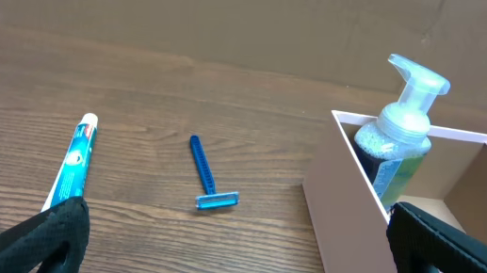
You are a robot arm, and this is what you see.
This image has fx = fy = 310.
Prompt: If the blue handle were pulled directly toward the bottle at (392, 147), would it move to the left or right in the image?
Response: Right.

Prompt: If this photo were flipped top-to-bottom, which side of the blue handle would the bottle at (392, 147) be on: left or right?
Response: Right.

